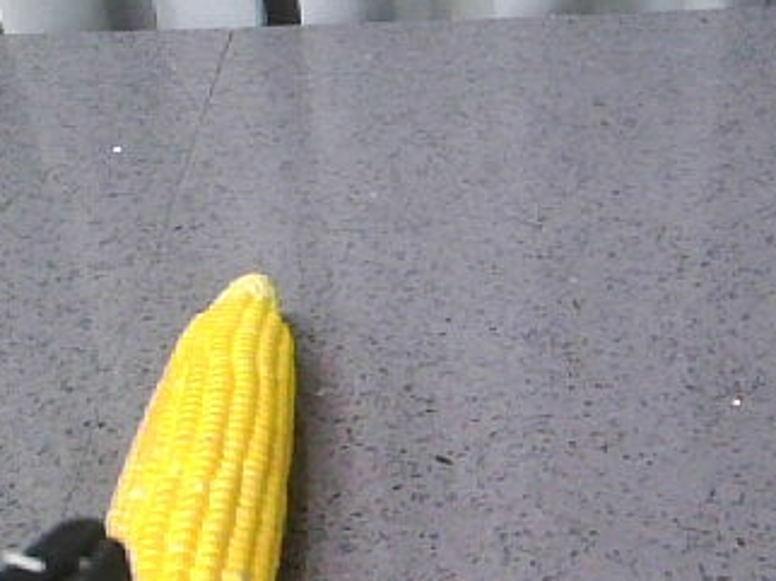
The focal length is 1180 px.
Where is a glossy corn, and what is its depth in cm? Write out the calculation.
Pixel: (201, 502)
Edge pixels: (117, 494), (282, 514)
Span in pixels = √((282 − 117)² + (514 − 494)²) = 166 px
Physical span ≈ 4.7 cm
Depth = focal length × physical span / span in pixels = 1180 × 4.7 / 166 = 33.4 cm
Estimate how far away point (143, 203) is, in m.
0.54
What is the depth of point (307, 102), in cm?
61.8
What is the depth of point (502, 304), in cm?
47.1
